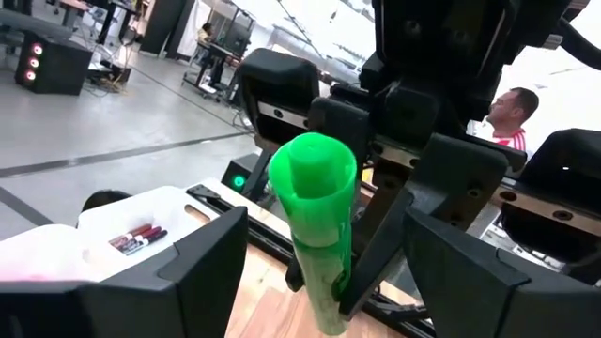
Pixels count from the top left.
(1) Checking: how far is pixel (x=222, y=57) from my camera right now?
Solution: 4.64 m
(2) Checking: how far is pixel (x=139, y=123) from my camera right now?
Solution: 3.05 m
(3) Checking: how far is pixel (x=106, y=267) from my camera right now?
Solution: 0.35 m
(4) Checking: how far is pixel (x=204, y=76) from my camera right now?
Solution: 4.82 m
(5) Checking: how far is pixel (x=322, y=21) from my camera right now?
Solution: 4.26 m
